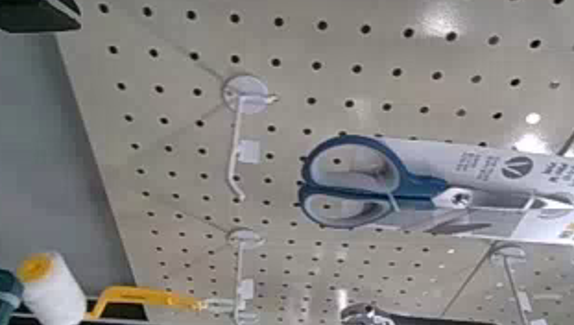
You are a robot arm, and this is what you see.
If I'm looking through this camera, how far away is pixel (301, 318)? Round it. Write numbers in words. Answer: Fifty-four centimetres.
how much behind pixel (329, 0) is pixel (373, 108)
Round it. Write numbers in words. Answer: Five centimetres.
is pixel (161, 85) further away than 20 centimetres from cam Answer: Yes.
Estimate depth: pixel (364, 67). Round it. Write numbers in words. Answer: Twenty-nine centimetres.
Looking at this photo, what's the depth of pixel (85, 24)? Round it. Write numbers in words. Answer: Twenty-seven centimetres.
